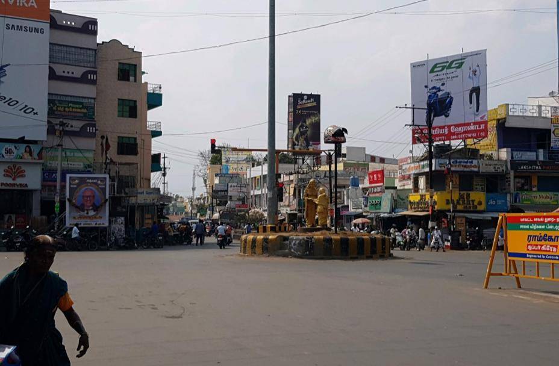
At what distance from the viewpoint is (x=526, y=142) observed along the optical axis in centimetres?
4278

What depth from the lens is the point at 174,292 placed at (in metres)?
11.1

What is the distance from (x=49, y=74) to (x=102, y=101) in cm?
460

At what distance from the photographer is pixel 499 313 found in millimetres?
9211

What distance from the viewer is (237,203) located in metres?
79.6

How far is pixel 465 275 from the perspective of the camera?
1584 cm

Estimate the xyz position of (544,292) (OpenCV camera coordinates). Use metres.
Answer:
(5.65, 2.34, 11.98)

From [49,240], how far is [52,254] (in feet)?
0.44

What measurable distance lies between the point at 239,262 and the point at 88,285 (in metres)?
7.35

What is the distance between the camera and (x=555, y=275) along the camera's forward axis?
17.7 m

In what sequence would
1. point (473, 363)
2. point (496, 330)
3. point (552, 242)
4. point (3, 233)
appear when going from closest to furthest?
point (473, 363), point (496, 330), point (552, 242), point (3, 233)

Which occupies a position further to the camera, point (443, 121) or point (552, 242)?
point (443, 121)

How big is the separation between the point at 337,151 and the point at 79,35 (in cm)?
2421

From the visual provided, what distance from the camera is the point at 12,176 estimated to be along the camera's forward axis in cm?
3619

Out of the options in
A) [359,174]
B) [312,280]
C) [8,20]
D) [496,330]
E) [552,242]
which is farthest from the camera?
[359,174]

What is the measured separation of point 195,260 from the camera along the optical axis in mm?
20156

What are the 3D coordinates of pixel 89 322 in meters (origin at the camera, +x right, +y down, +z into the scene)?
(-2.73, 2.01, 8.09)

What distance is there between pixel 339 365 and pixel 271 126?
65.7 feet

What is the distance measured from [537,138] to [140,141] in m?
31.2

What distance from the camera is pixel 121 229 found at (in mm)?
32094

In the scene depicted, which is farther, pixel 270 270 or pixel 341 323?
pixel 270 270

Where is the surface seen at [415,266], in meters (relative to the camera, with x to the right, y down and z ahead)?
(4.44, 2.75, 18.41)
